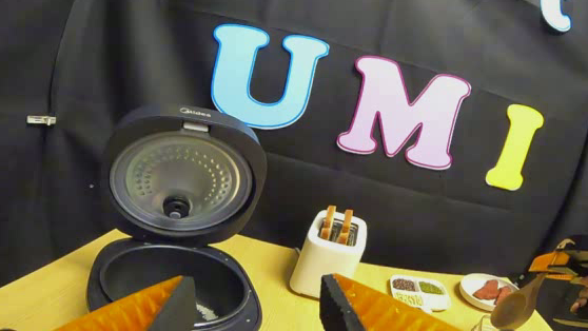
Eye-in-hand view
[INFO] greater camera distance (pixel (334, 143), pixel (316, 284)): pixel (334, 143)
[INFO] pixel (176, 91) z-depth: 0.989m
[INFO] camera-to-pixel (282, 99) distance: 0.973m
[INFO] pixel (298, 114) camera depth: 0.976m
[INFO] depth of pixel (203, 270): 0.512m
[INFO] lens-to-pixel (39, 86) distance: 0.803m
